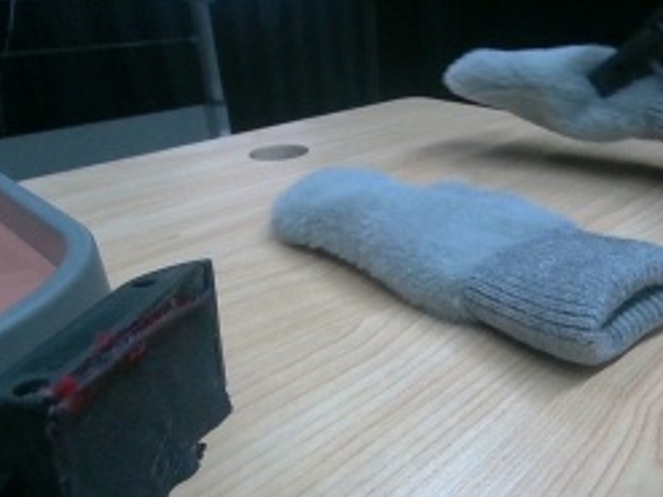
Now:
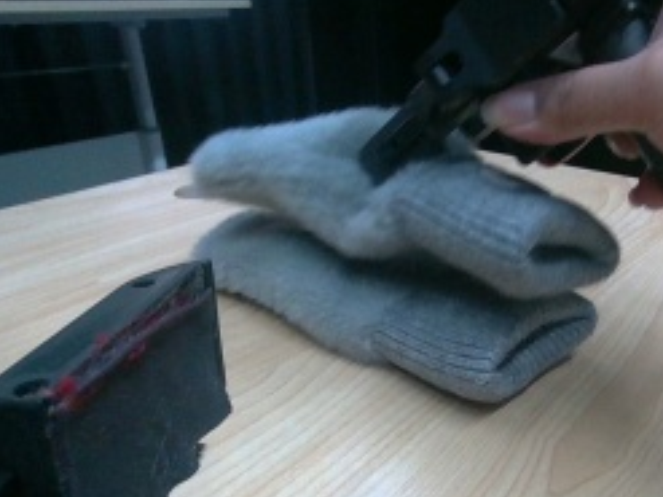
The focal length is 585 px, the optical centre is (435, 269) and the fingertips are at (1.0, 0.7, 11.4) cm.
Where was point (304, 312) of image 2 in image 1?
[389, 268]
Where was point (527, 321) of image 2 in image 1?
[632, 280]
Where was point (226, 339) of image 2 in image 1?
[309, 293]
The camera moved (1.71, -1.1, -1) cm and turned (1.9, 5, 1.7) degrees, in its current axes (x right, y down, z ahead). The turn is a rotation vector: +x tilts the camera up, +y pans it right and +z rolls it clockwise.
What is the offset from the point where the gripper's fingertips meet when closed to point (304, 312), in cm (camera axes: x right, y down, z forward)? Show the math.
Match in image 1: (389, 268)
Lens distortion: small
Without the rotation = (389, 268) rotated by (-1.9, -5, -1.7) degrees = (337, 290)
Shift in x = 337 - 304 = 33 px
Pixels from centre = 337 - 435 = -98 px
Depth = (focal length · move right - pixels from centre · move ahead) / shift = (585 · 1.71 - (-98) · (-1)) / 33 = (1000.35 - 98) / 33 = 902.35 / 33 = 27.3 cm
Right of the camera = (x - centre x) · depth / focal length = (304 - 435) · 27.3 / 585 = -6.1 cm
Down from the camera = (y - centre y) · depth / focal length = (312 - 269) · 27.3 / 585 = 2.0 cm
Offset = (right, down, depth) - fingertips = (-6.1, 2.0, 27.3) - (1.0, 0.7, 11.4) = (-7.1, 1.3, 15.9) cm
Between the fingers? no
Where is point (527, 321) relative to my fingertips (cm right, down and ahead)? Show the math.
Match in image 1: (632, 280)
Lens distortion: small
Without the rotation = (632, 280) rotated by (-1.9, -5, -1.7) degrees = (577, 294)
Shift in x = 577 - 527 = 50 px
Pixels from centre = 577 - 435 = 142 px
Depth = (focal length · move right - pixels from centre · move ahead) / shift = (585 · 1.71 - 142 · (-1)) / 50 = (1000.35 - (-142)) / 50 = 1142.35 / 50 = 22.8 cm
Right of the camera = (x - centre x) · depth / focal length = (527 - 435) · 22.8 / 585 = 3.6 cm
Down from the camera = (y - centre y) · depth / focal length = (321 - 269) · 22.8 / 585 = 2.0 cm
Offset = (right, down, depth) - fingertips = (3.6, 2.0, 22.8) - (1.0, 0.7, 11.4) = (2.6, 1.3, 11.4) cm
Between the fingers? no
